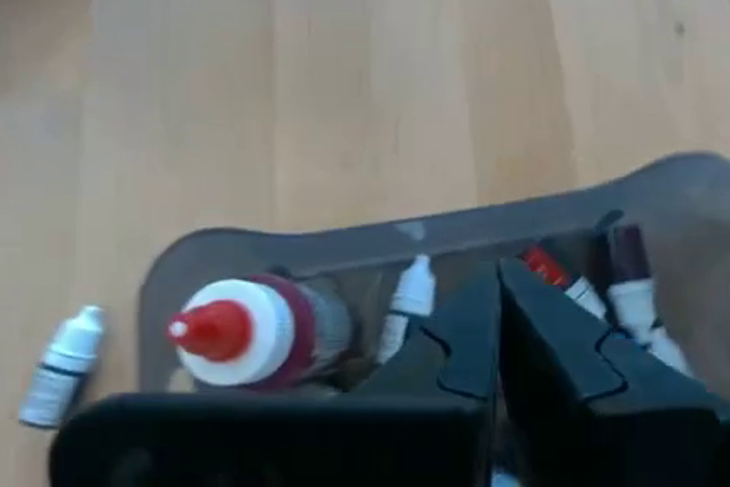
Side to side, the width of the cap @ [211, 329] is about 1.9 cm.
The bottle @ [69, 359] has a width of 1.9 cm.
The bottle @ [69, 359] has a depth from the camera of 22.5 cm.
